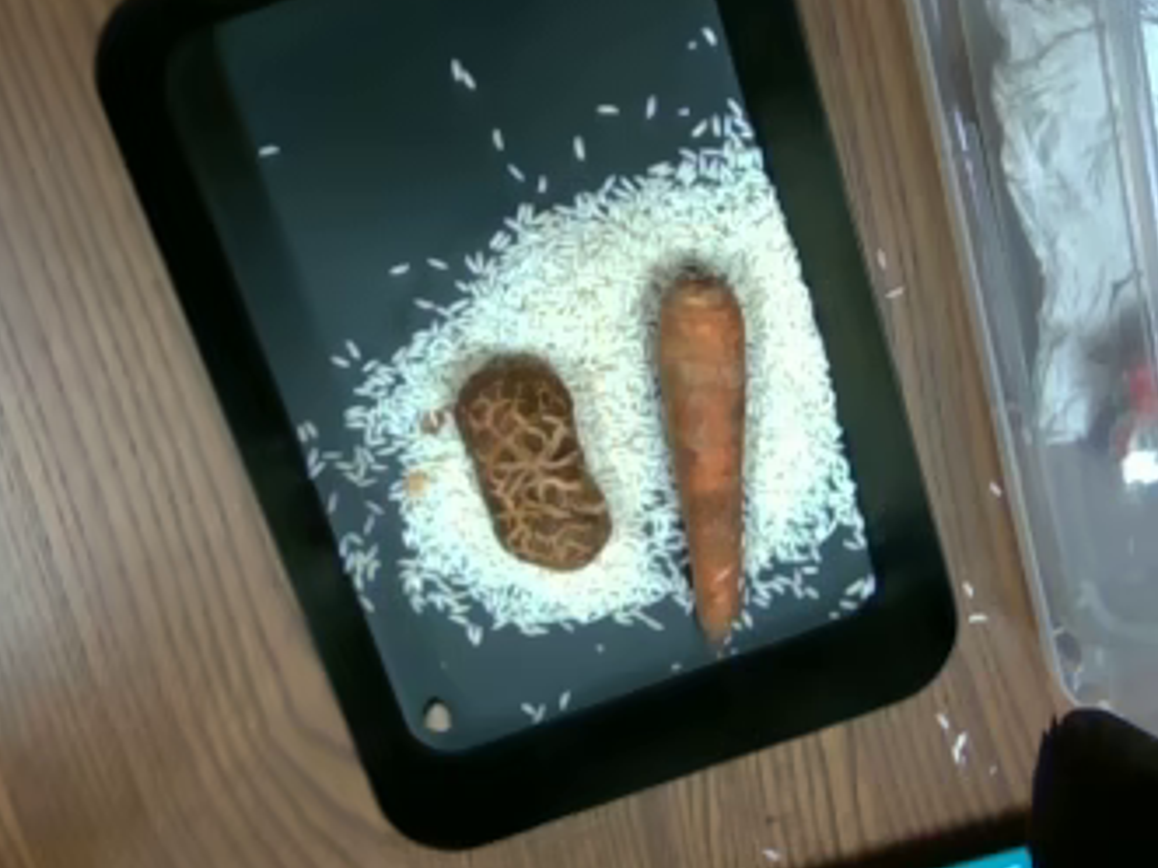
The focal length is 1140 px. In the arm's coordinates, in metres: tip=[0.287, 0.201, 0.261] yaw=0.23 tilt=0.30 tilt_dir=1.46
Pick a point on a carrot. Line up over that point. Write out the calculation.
Carrot: at (697, 320)
Going straight down, the gripper lands at: (408, 313)
Error right in the picture ≈ 0.083 m
Error up in the picture ≈ 0.001 m
Picture right, in the arm's axes = (cos(yaw), sin(yaw)) = (cos(0.23), sin(0.23)) = (0.974, 0.228)
Picture up, in the arm's axes = (-sin(yaw), cos(yaw)) = (-0.228, 0.974)
Move = error right · picture right + error up · picture up = 0.083 · (0.974, 0.228) + 0.001 · (-0.228, 0.974) = (0.081, 0.020) m
New position = tip + move = (0.287, 0.201) + (0.081, 0.020) = (0.368, 0.221) m
Length of the move = √(0.081² + 0.020²) = 0.083 m
Lined up already (within 0.02 m)? 0.083 ≥ 0.02, so no
